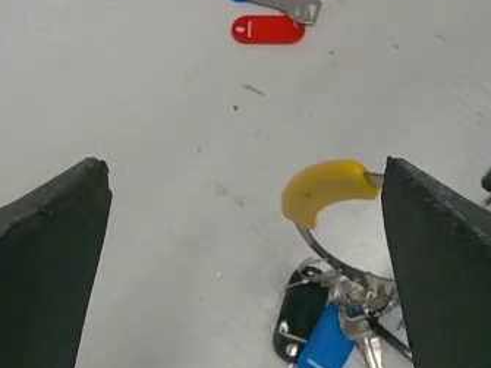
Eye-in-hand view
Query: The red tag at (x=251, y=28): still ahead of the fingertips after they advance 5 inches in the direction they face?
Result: Yep.
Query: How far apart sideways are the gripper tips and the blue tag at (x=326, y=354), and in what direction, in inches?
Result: Right by 1.5 inches.
